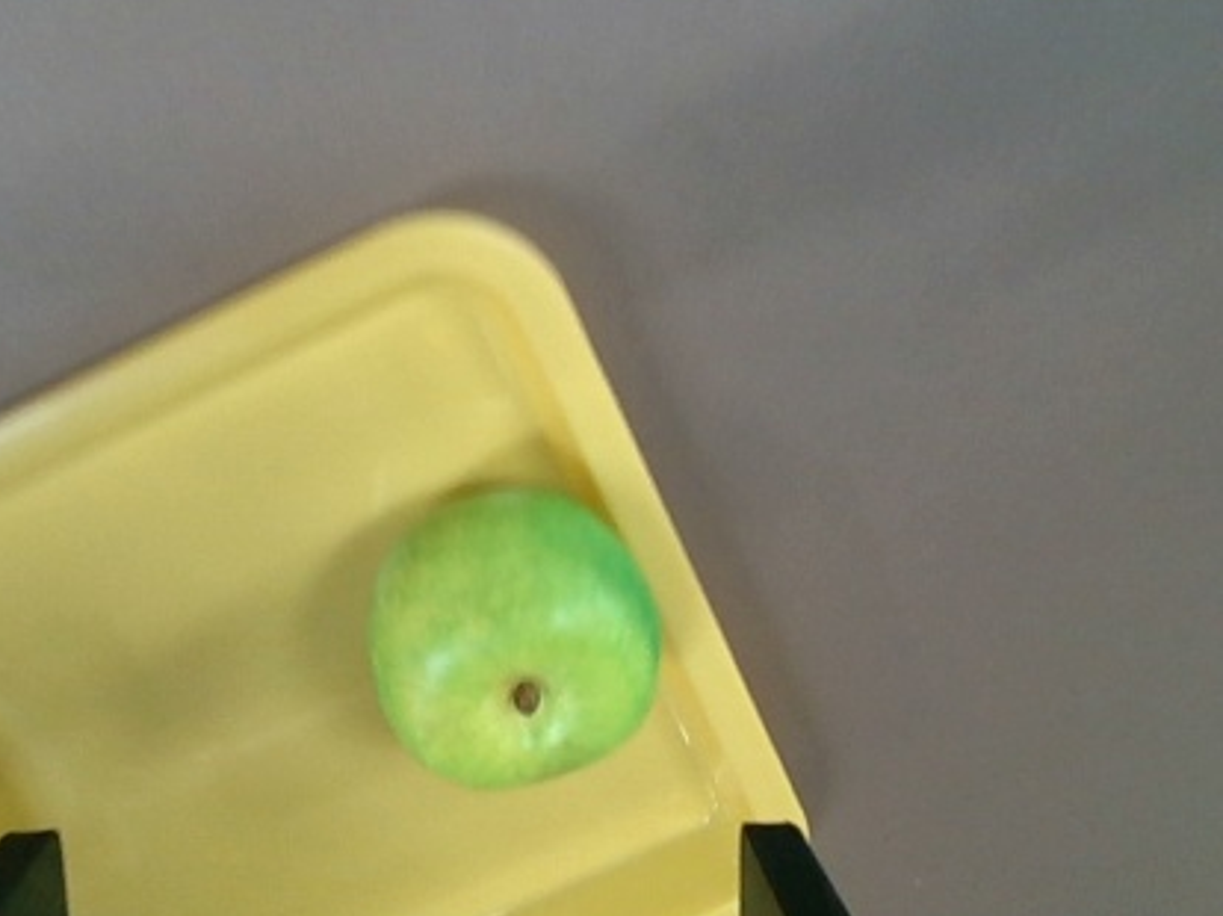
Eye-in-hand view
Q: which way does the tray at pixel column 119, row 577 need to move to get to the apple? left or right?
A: right
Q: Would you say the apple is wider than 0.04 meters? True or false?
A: True.
